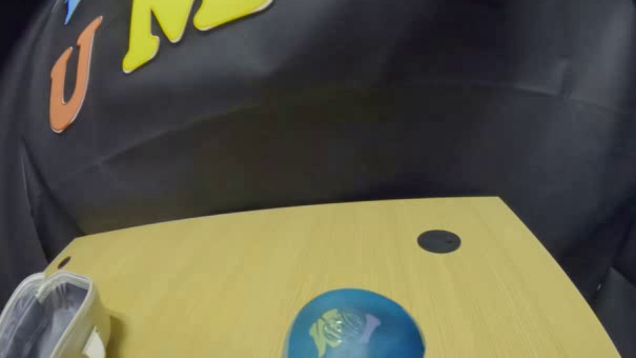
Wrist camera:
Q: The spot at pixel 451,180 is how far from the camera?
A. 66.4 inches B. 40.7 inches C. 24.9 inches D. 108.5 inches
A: C.
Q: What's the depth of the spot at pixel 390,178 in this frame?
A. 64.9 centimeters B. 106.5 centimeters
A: A.
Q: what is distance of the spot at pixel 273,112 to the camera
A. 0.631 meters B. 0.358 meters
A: A.
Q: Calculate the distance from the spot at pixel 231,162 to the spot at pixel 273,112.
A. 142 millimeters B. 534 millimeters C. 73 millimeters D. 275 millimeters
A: A.
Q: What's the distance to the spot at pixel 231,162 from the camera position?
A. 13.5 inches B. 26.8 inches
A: B.
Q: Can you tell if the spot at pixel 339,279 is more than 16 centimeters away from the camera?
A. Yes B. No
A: A.
